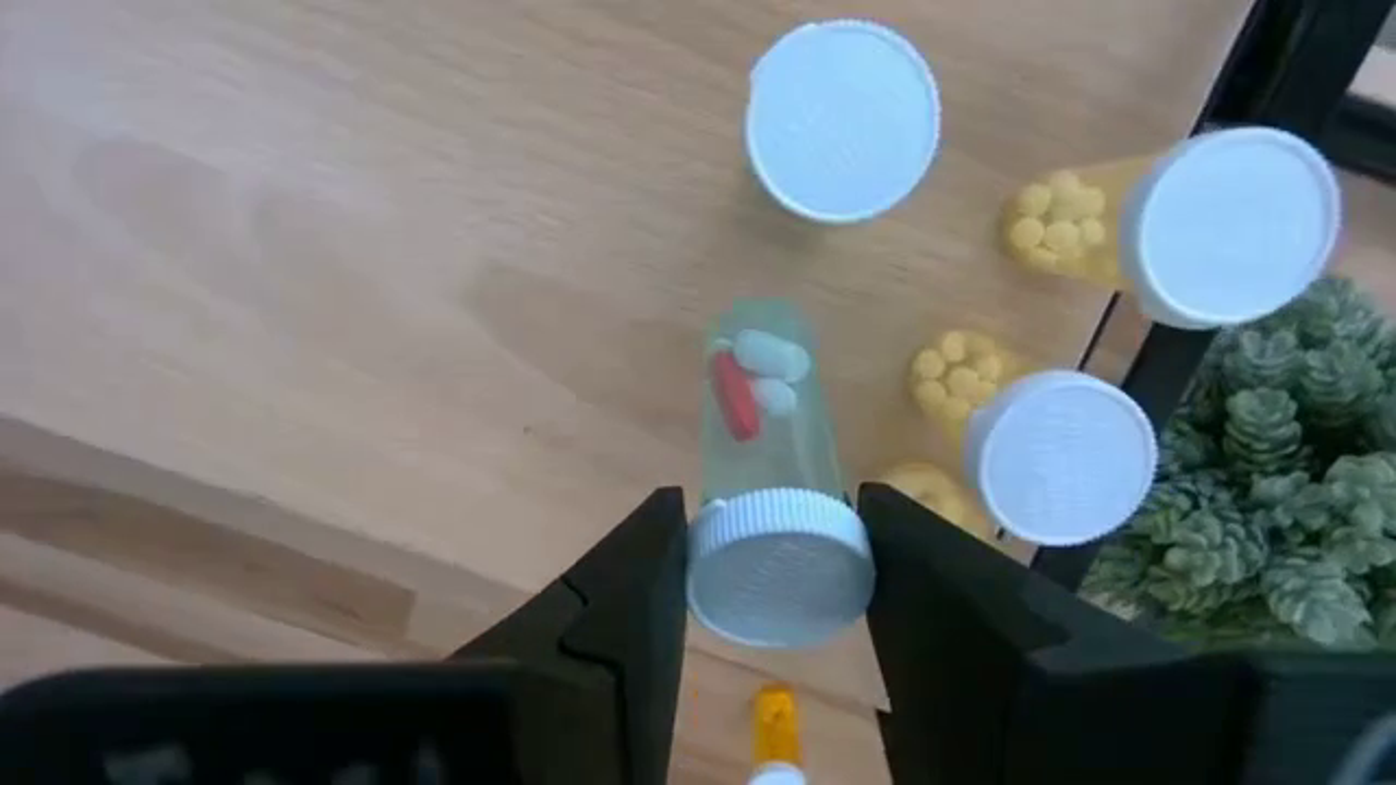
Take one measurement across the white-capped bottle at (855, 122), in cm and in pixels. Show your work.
Physical size ≈ 2.6 cm
Edge pixels: (744, 122), (941, 122)
Apparent size = 941 - 744 = 197 px
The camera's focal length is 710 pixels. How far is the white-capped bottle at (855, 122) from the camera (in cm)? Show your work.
Depth = focal length · physical size / apparent size = 710 · 2.6 / 197 = 9.4 cm
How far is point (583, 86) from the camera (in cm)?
15.1
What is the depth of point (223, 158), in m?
0.16
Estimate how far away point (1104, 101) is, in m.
0.15
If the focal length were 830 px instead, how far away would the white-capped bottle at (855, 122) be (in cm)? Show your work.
Depth = focal length · physical size / apparent size = 830 · 2.6 / 197 = 11.0 cm
